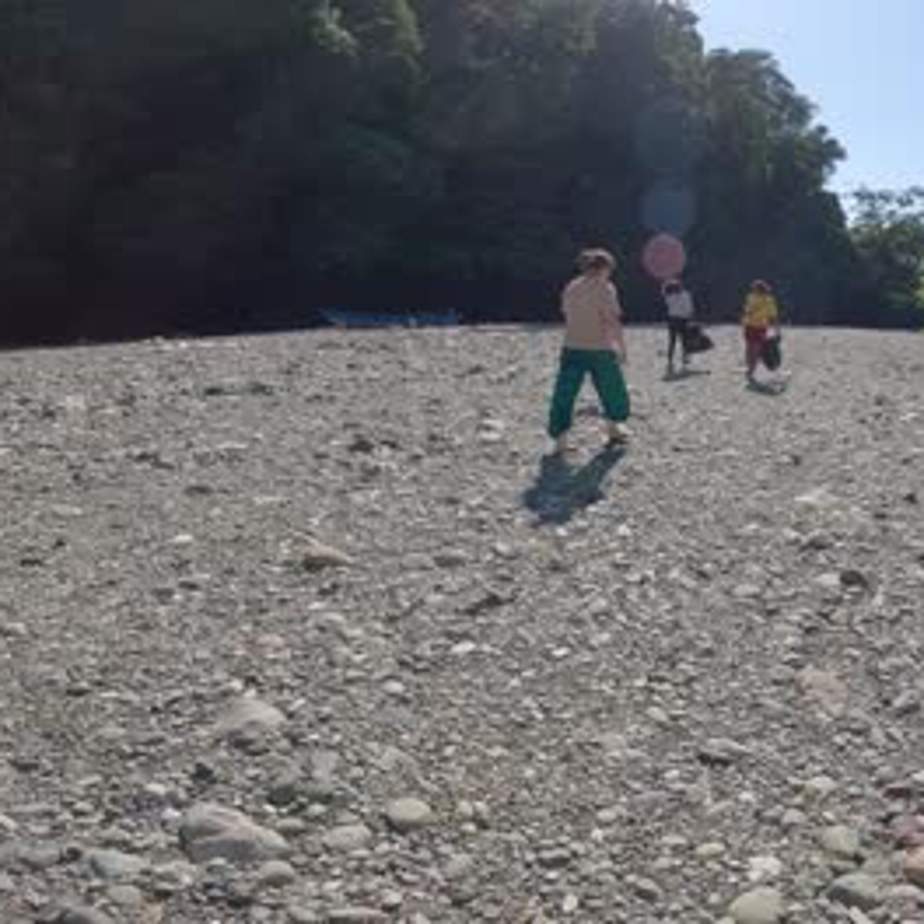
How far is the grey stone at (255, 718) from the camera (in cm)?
501.0
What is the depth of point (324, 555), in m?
7.100
